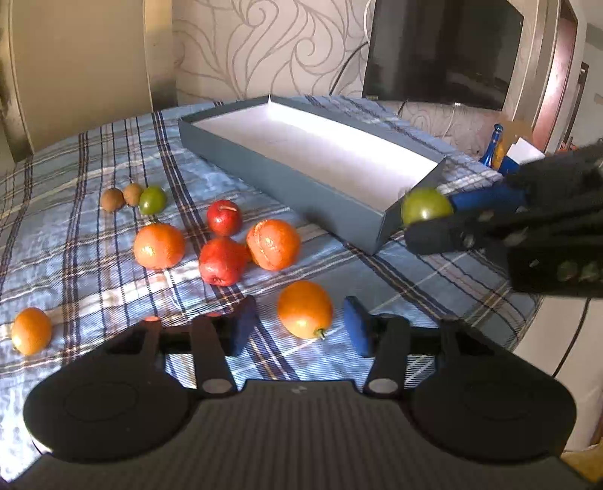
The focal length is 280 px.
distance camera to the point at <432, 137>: 45.5 cm
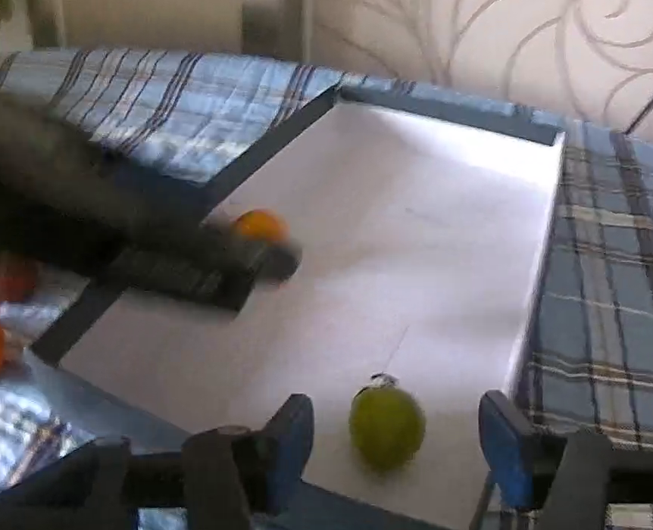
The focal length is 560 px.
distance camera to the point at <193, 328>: 25.4 cm
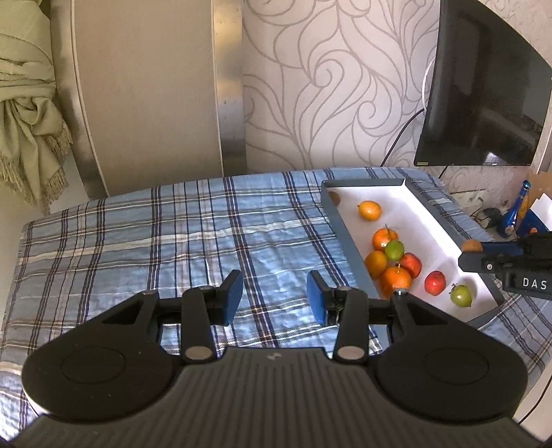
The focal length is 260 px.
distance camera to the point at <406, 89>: 56.5 cm
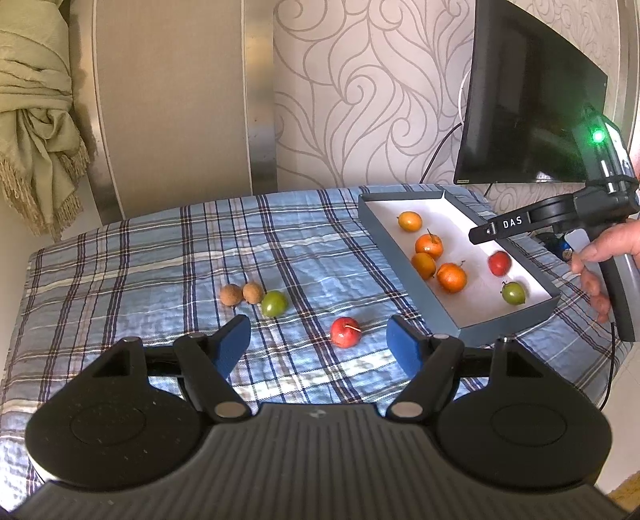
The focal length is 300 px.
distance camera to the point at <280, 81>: 52.8 cm
